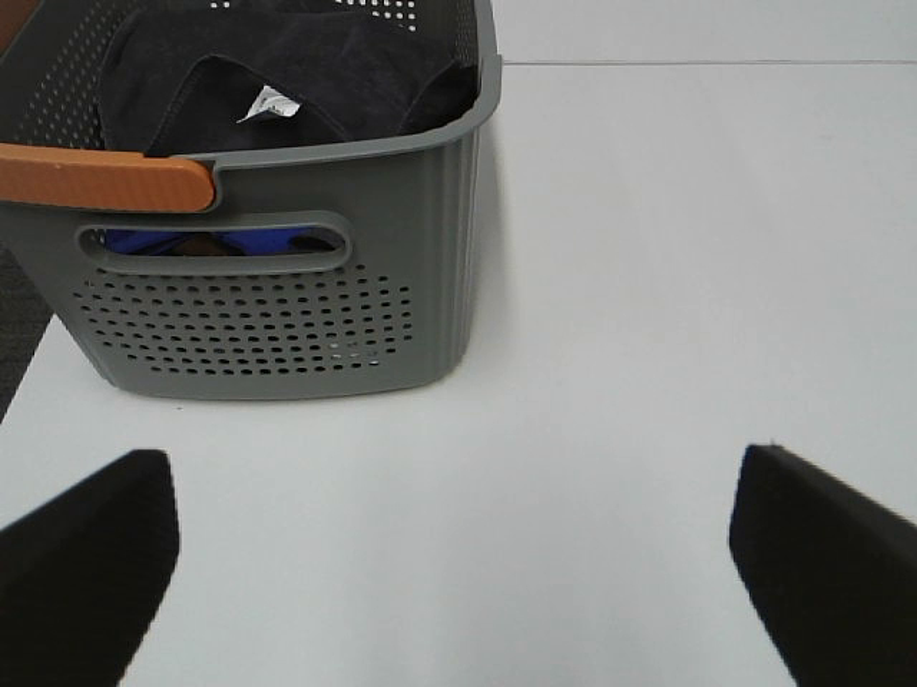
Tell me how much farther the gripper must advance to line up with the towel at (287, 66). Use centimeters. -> About 40.9 cm.
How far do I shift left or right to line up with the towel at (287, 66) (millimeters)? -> 108 mm to the left.
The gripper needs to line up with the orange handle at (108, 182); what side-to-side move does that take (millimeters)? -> 127 mm to the left.
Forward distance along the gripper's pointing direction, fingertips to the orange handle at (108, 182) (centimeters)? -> About 16.7 cm.
